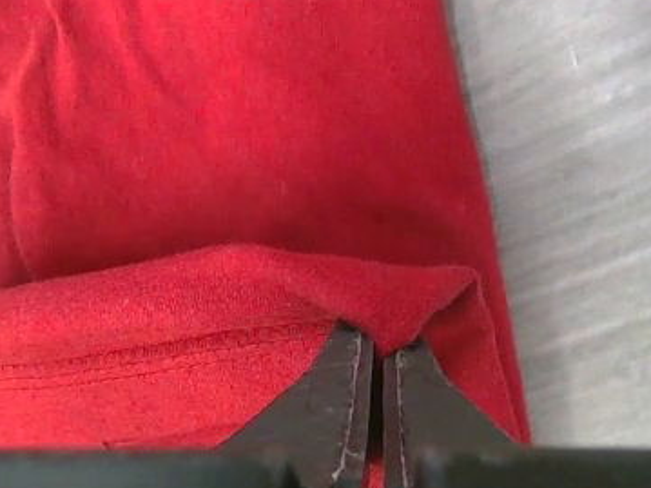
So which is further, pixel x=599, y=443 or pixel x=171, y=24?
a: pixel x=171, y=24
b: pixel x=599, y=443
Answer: a: pixel x=171, y=24
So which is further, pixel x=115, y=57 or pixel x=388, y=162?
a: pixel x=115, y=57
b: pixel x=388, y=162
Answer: a: pixel x=115, y=57
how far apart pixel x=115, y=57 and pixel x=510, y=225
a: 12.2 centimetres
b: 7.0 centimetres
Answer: a: 12.2 centimetres
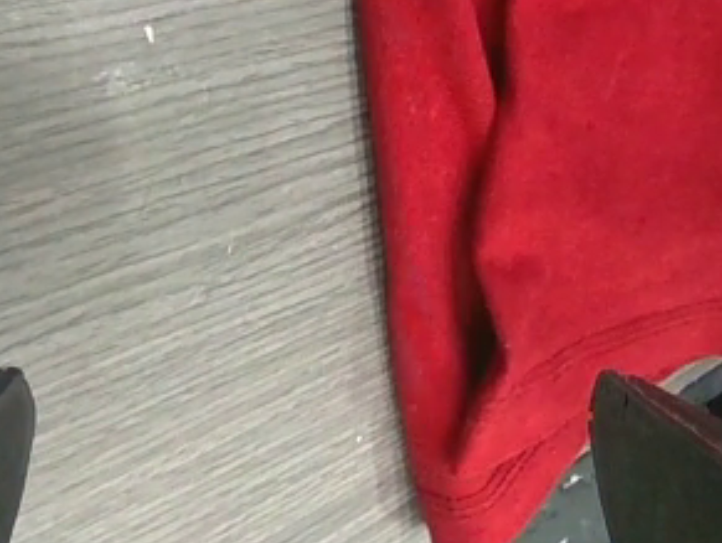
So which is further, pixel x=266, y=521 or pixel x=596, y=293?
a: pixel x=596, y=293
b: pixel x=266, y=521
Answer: a: pixel x=596, y=293
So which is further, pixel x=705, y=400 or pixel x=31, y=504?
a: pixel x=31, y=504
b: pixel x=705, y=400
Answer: b: pixel x=705, y=400
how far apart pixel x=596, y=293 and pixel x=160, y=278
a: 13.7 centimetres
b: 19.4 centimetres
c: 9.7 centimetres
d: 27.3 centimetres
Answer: a: 13.7 centimetres
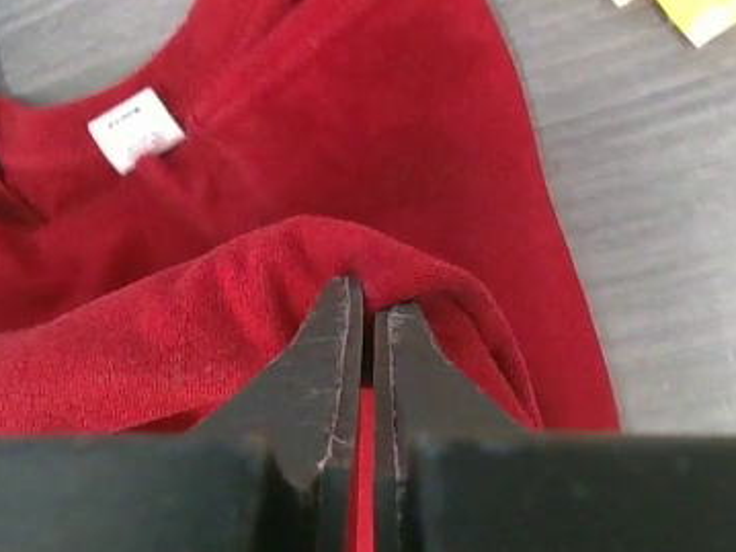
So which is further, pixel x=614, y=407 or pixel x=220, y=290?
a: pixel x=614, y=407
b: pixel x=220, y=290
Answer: a: pixel x=614, y=407
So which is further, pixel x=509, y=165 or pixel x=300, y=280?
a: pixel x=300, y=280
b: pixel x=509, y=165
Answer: b: pixel x=509, y=165
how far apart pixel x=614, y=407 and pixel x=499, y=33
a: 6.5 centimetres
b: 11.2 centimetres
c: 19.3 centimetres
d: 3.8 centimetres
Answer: b: 11.2 centimetres
